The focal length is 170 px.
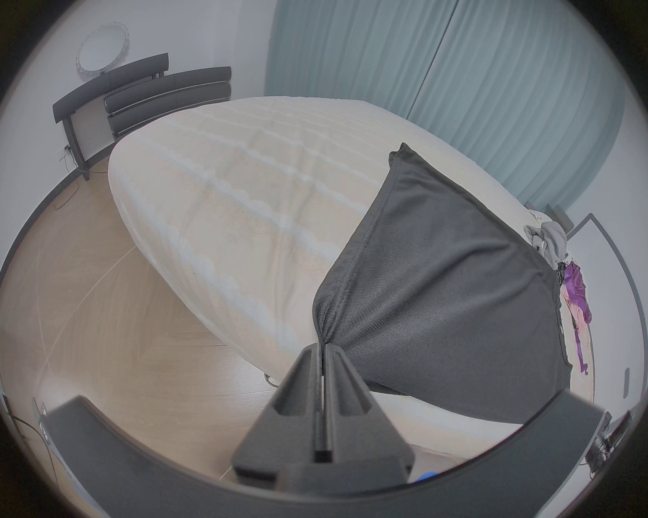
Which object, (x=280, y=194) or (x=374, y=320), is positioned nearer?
(x=374, y=320)

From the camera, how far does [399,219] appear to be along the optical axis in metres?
0.19

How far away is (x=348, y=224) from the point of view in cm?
17.5

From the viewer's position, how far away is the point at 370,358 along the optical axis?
4.17 inches

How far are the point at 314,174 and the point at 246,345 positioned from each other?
0.20m

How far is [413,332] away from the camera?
0.12 m

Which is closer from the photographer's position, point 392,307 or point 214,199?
point 392,307

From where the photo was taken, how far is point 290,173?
204 mm

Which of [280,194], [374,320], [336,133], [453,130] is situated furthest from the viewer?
[453,130]

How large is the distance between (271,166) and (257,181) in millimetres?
40

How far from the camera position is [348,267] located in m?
0.14

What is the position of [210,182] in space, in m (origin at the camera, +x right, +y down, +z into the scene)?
(-0.125, -0.086, 0.166)

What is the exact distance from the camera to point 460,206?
254mm

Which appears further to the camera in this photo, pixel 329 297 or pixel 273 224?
pixel 273 224

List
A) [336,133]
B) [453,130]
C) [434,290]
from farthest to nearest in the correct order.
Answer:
[453,130] > [336,133] > [434,290]

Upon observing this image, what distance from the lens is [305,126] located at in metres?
0.32

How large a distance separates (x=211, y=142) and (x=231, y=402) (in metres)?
0.60

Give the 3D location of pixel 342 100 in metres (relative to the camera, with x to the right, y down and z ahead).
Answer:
(0.104, -0.879, 0.763)

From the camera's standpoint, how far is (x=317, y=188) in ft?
0.65

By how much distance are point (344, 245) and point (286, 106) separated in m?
0.54

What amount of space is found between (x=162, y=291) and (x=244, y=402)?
440 millimetres

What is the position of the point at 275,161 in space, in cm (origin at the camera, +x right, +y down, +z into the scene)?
(-6.5, -13.2, 21.3)
